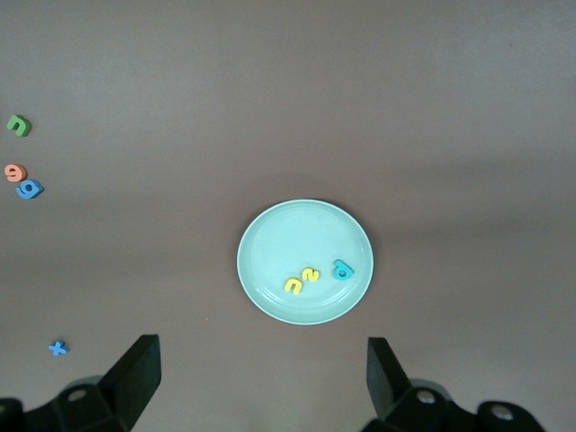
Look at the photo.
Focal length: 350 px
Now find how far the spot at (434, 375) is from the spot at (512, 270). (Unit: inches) 8.5
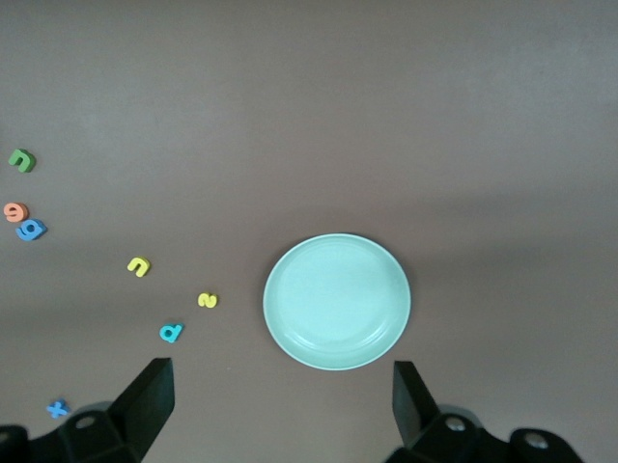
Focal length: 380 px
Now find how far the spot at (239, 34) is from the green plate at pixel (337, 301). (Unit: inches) 14.5
